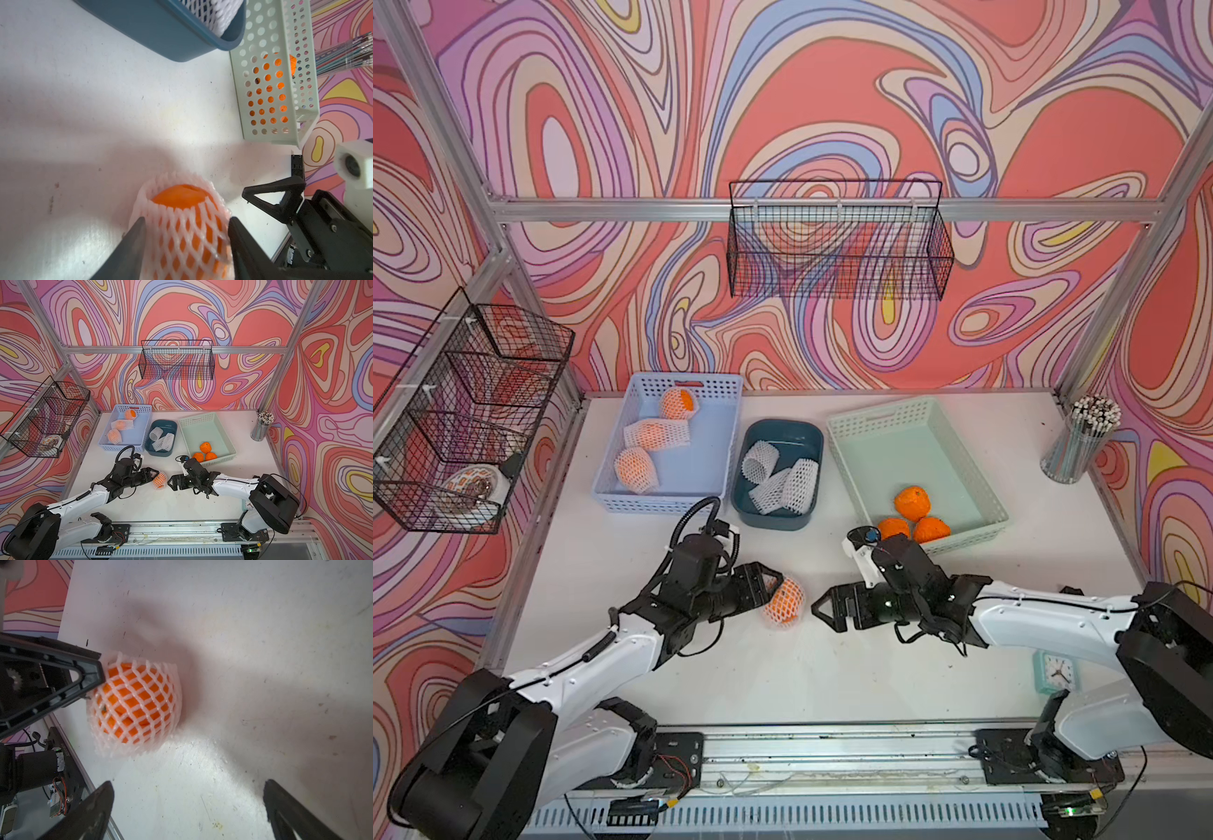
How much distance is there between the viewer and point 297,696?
0.365 feet

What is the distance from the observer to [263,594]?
0.130m

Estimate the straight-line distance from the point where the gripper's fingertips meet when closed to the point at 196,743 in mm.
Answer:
63

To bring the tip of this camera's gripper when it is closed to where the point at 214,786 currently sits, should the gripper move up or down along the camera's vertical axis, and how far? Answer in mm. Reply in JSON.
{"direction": "down", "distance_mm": 23}

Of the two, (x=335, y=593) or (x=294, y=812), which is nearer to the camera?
(x=294, y=812)

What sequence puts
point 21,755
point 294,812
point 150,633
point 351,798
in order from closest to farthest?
point 294,812 < point 351,798 < point 150,633 < point 21,755

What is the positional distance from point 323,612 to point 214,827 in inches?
7.07

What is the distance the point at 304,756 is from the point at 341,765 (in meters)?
0.019

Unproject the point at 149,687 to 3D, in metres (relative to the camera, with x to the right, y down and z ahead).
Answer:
(-0.030, -0.010, 0.128)

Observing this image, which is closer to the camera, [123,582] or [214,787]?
[214,787]

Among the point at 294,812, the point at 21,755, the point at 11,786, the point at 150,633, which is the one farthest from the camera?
the point at 21,755

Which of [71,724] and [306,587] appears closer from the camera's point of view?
[306,587]

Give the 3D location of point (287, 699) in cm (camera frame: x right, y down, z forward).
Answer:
(7.5, 0.0, 11.5)

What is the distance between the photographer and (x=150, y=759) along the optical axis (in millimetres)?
193

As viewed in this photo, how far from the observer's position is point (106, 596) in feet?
0.966

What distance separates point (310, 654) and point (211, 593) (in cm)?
10.8

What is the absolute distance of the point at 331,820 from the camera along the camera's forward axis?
0.096 meters

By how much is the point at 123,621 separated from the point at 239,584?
186 mm

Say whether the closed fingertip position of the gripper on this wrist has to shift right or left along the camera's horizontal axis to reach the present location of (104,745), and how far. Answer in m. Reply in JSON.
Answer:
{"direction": "left", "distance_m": 0.071}

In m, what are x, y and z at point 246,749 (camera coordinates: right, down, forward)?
(0.050, 0.038, 0.129)

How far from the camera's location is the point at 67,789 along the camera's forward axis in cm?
29.5

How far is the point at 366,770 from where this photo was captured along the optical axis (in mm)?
89

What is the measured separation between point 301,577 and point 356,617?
4.6cm

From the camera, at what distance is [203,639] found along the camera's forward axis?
16.0 cm

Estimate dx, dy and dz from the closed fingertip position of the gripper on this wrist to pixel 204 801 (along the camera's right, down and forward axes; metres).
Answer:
(0.014, 0.038, 0.052)

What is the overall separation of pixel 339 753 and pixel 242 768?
6.4cm

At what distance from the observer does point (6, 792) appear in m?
0.255
